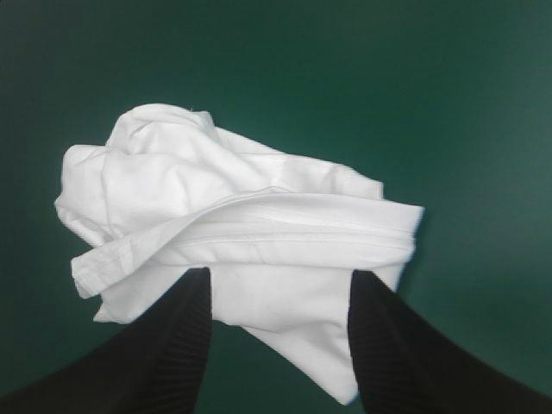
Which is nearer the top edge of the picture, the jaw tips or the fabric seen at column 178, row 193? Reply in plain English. The fabric seen at column 178, row 193 is closer to the top edge than the jaw tips.
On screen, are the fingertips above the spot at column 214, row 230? No.
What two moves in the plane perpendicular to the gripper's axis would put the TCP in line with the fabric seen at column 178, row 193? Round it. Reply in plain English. Move the gripper 7 cm left and 4 cm down.
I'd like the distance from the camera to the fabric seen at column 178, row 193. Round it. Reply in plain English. Approximately 30 cm.
